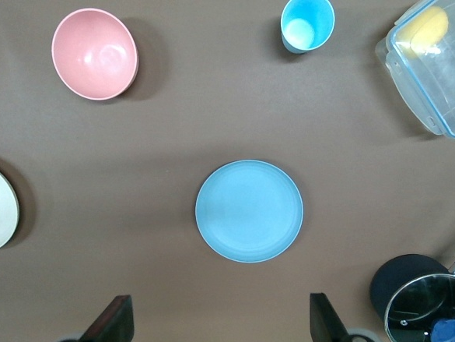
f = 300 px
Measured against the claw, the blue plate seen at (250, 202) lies right.
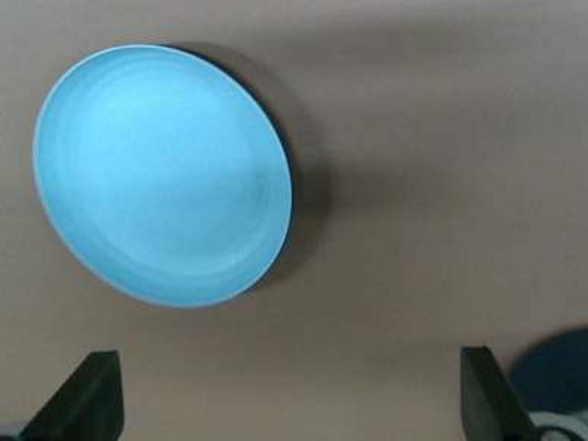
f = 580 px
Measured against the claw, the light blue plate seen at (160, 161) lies left.
